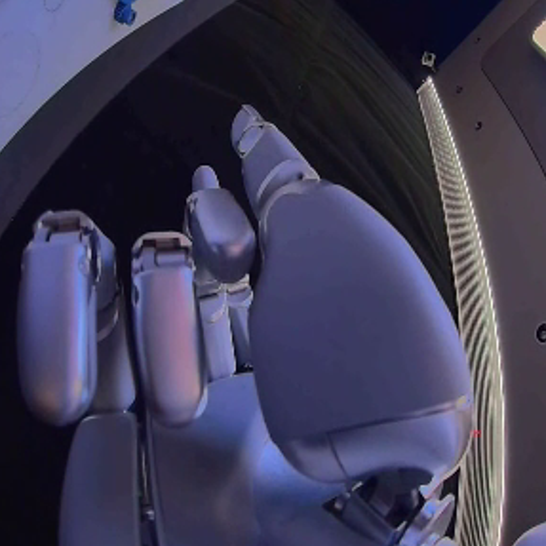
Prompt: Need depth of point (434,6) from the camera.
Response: 69.4 in

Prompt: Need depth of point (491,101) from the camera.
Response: 57.6 in

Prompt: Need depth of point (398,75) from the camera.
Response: 84.4 in

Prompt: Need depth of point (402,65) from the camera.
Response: 91.1 in

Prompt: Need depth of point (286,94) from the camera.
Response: 36.9 in

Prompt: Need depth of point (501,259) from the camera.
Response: 46.9 in

